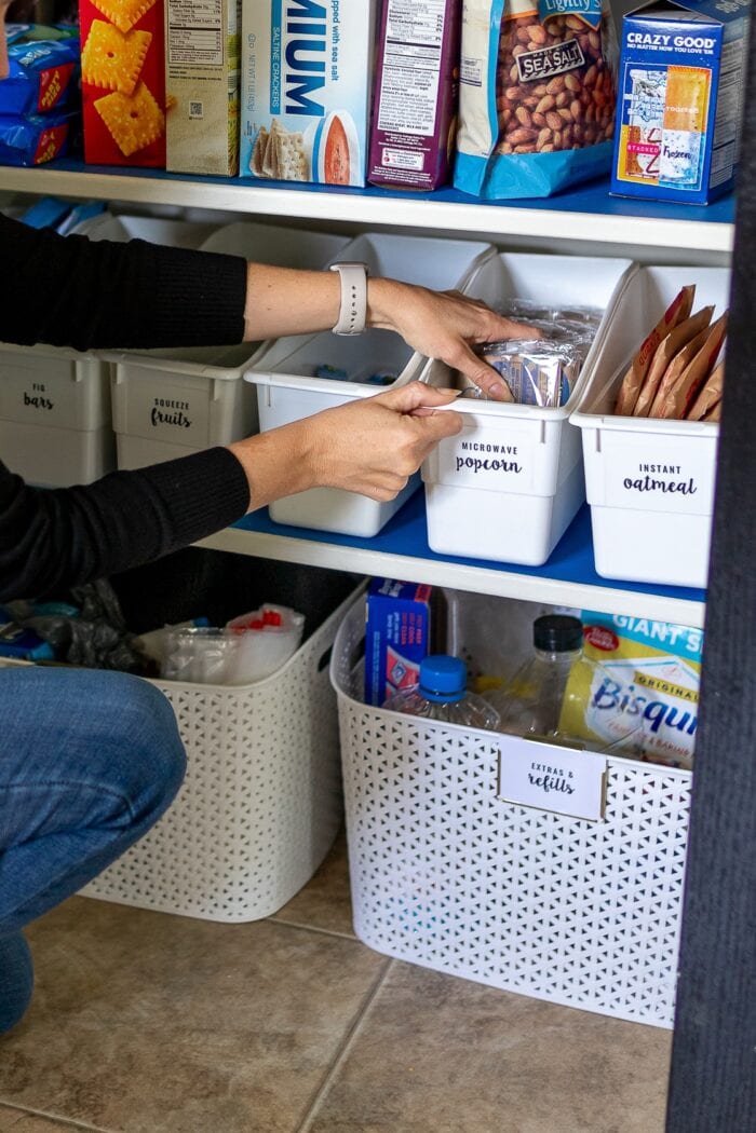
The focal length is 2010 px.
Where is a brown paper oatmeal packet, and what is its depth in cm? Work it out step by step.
Location: (649, 347)
Edge pixels: (616, 412), (691, 284)
Size in pixels = sqrt((691 - 616)^2 + (412 - 284)^2) = 148 px
Real size ≈ 12.0 cm
Depth = focal length * real size / size in pixels = 2010 * 12.0 / 148 = 163.0 cm
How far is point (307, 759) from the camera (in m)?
1.89
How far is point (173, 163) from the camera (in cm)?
168.1
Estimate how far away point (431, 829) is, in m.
1.78
